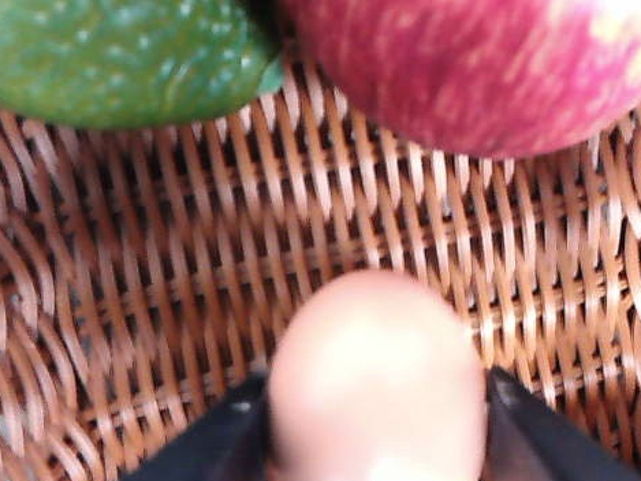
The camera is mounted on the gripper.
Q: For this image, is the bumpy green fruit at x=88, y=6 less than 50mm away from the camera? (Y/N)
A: N
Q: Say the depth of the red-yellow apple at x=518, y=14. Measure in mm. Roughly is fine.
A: 65mm
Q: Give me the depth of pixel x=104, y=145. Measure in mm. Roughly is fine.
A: 137mm
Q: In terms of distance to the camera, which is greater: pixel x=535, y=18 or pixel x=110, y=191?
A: Pixel x=110, y=191
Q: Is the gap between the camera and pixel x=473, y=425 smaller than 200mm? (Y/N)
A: Y
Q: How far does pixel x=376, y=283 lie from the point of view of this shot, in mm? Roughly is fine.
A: 112mm
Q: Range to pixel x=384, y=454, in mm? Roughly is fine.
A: 106mm
